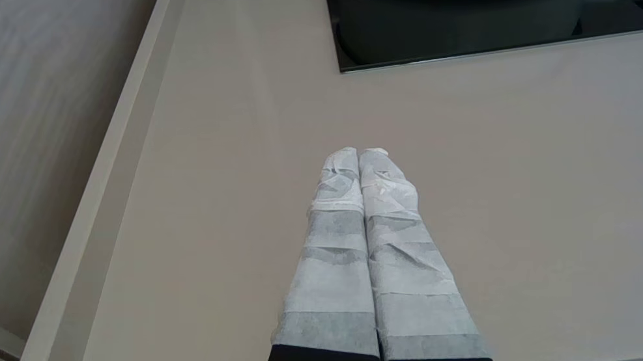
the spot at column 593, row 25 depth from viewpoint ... 38.6 centimetres
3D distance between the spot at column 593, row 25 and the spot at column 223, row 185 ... 35.8 centimetres
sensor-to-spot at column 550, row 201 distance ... 27.5 centimetres
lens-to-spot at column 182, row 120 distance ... 37.6 centimetres
